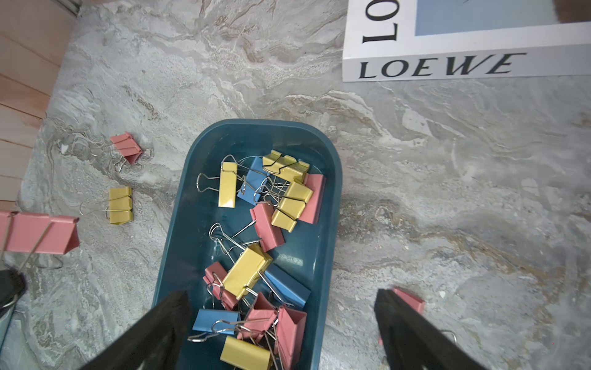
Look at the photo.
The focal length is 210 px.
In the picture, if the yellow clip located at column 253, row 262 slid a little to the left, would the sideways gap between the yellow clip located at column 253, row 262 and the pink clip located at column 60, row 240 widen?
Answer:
no
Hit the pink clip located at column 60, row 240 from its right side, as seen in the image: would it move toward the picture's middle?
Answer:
no
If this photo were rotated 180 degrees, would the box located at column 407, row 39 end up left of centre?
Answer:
yes
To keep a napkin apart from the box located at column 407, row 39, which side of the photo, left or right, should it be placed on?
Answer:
left
